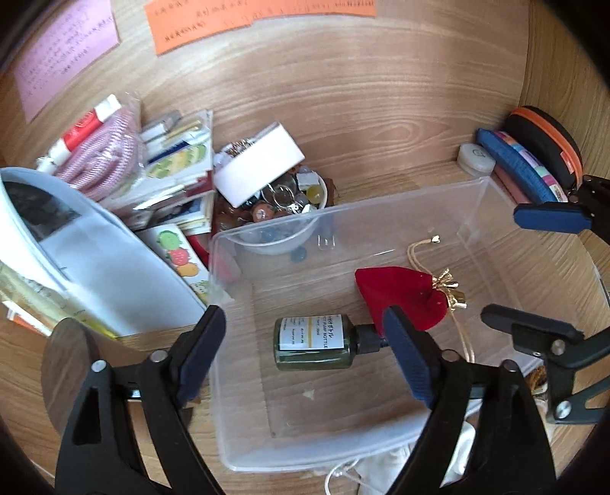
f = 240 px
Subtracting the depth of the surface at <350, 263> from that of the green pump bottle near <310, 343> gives -0.082 m.
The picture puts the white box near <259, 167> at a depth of 0.172 m.
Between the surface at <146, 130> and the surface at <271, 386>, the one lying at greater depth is the surface at <271, 386>.
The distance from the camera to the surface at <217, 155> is 0.190 m.
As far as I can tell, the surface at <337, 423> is 0.142 m from the camera.
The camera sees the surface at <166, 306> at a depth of 0.181 m.
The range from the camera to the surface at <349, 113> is 0.224 m.
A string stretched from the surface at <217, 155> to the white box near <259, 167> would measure 0.051 m.
